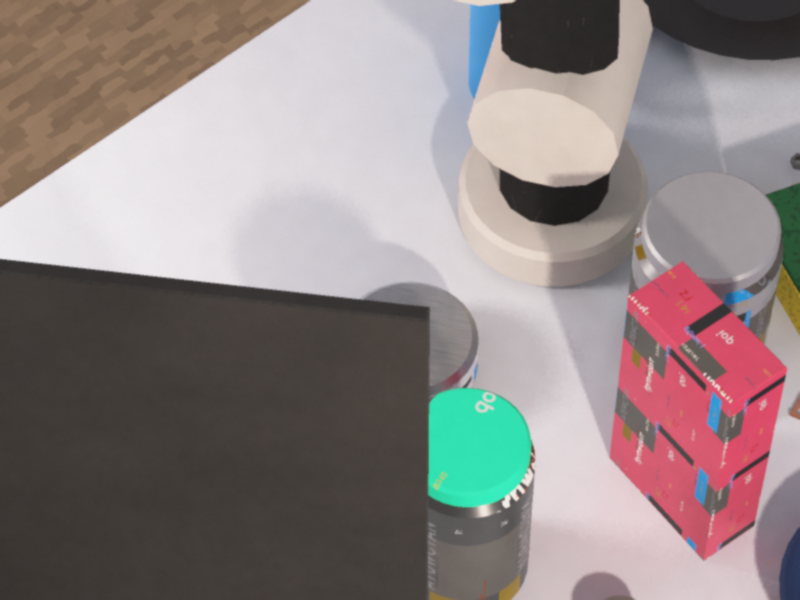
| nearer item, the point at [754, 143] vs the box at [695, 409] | The box at [695, 409] |
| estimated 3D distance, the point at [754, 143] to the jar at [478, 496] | 42 cm |
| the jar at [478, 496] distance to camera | 147 cm |
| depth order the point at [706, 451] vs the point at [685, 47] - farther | The point at [685, 47] |
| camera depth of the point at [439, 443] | 149 cm |
